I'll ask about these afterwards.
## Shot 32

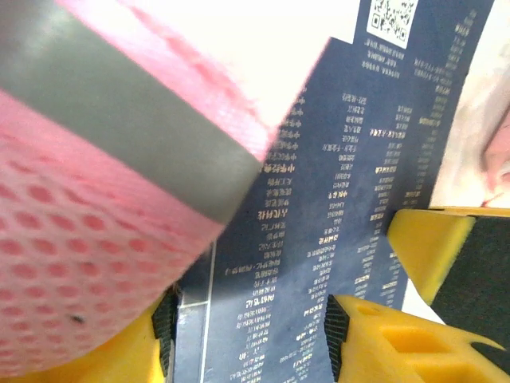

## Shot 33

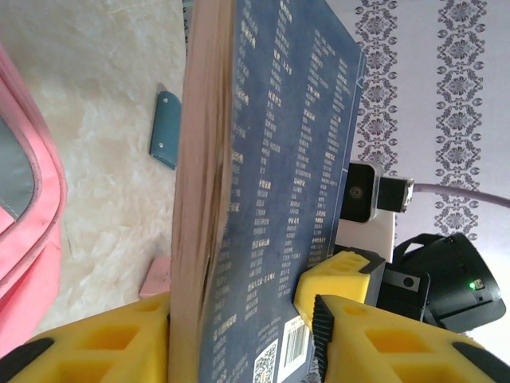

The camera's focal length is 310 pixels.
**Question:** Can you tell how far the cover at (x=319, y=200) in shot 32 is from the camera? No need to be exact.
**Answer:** 11 centimeters

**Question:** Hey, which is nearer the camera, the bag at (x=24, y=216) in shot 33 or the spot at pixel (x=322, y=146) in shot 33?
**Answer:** the spot at pixel (x=322, y=146) in shot 33

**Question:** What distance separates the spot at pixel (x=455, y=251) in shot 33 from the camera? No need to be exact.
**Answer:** 25 centimeters

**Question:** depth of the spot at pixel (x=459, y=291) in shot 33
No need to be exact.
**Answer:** 24 centimeters

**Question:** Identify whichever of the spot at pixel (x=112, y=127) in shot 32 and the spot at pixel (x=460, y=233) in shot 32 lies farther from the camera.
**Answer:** the spot at pixel (x=460, y=233) in shot 32

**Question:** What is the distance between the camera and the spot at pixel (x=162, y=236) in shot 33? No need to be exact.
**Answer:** 49 centimeters

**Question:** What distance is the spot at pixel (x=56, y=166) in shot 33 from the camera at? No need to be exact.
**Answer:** 22 centimeters

